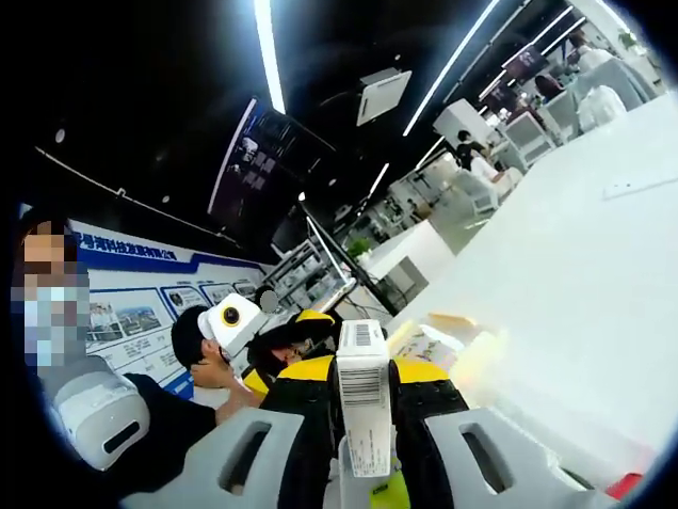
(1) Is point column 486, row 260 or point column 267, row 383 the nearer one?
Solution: point column 267, row 383
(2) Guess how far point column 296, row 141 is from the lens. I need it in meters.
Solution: 0.668
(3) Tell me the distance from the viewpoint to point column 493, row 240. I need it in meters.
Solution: 0.494
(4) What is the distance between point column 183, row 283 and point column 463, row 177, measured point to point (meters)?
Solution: 3.182
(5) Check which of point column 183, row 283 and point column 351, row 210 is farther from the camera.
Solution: point column 351, row 210
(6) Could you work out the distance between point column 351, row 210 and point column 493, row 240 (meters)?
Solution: 5.024
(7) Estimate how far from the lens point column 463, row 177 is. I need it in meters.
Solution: 2.081
